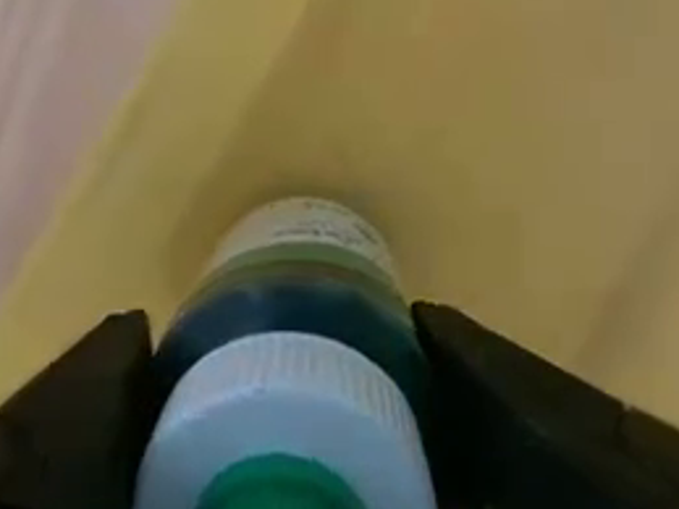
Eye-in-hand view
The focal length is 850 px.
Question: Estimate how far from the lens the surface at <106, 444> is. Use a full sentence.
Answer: Looking through the camera, the surface at <106, 444> is about 7 cm away.

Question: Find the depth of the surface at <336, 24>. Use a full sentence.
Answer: The camera sees the surface at <336, 24> at a depth of 16 cm.

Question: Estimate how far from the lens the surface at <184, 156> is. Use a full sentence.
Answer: Seen from the camera, the surface at <184, 156> lies at a depth of 17 cm.

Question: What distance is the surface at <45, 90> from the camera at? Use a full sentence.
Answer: The surface at <45, 90> has a depth from the camera of 17 cm.

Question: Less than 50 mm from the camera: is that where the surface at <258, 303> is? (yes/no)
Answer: no

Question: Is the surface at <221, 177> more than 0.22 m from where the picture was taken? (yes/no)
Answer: no

